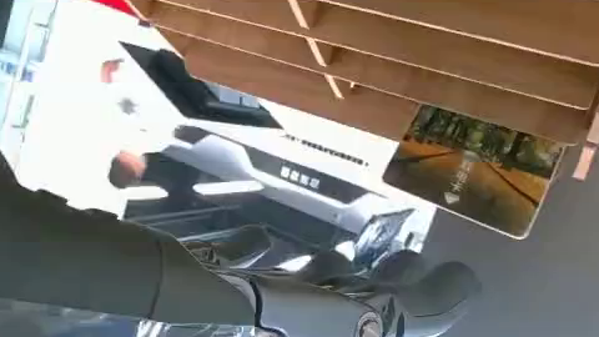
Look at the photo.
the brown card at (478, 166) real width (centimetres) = 3.5
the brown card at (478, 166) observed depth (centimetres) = 19.2
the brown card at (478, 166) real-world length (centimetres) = 5.3
